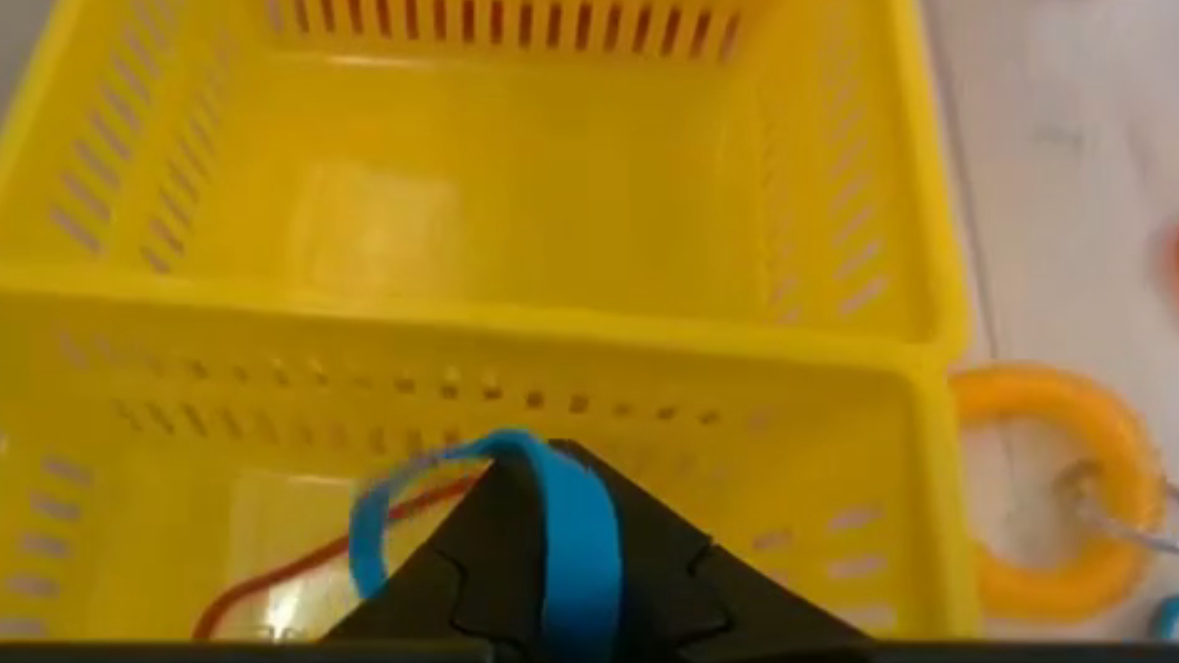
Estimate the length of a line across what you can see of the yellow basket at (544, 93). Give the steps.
Physical span ~ 15.0 cm
Edges: (46, 40), (932, 118)
Span in pixels = sqrt((932 - 46)**2 + (118 - 40)**2) = 889 px
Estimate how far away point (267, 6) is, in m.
0.199
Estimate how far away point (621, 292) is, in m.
0.180
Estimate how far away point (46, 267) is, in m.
0.119
